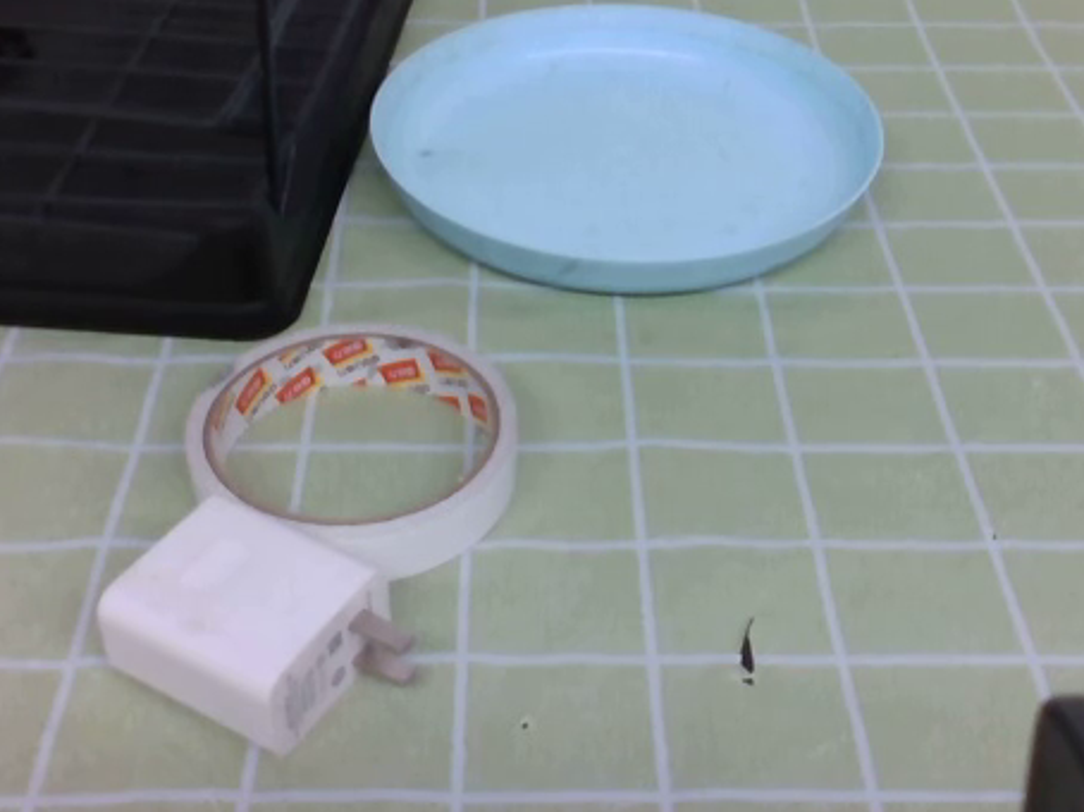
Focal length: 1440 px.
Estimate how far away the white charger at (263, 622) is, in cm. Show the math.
Real size ≈ 4.9 cm
Opposite edges: (213, 717), (309, 539)
Size in the image = √((309 - 213)² + (717 - 539)²) = 202 px
Distance = focal length × real size / size in the image = 1440 × 4.9 / 202 = 34.9 cm
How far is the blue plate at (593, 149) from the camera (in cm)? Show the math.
Real size ≈ 19.3 cm
Opposite edges: (376, 150), (882, 150)
Size in the image = 882 - 376 = 506 px
Distance = focal length × real size / size in the image = 1440 × 19.3 / 506 = 54.9 cm
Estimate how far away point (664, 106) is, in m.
0.603
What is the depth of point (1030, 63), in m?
0.643
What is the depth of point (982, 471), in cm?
43.8
